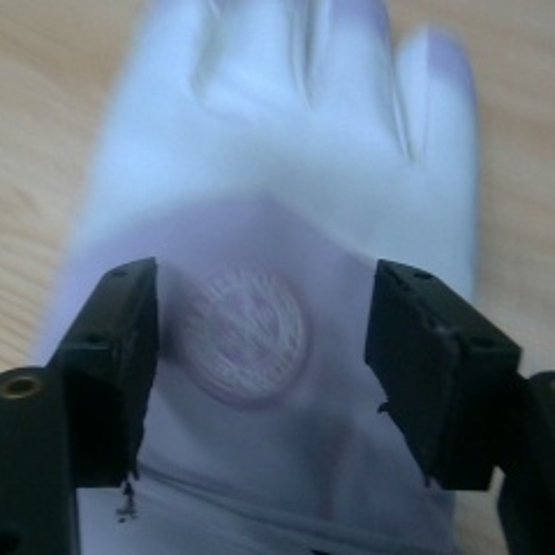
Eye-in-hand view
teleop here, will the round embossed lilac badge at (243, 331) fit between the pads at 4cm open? yes
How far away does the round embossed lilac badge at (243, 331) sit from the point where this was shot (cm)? The range from the camera to the round embossed lilac badge at (243, 331) is 9.2cm.
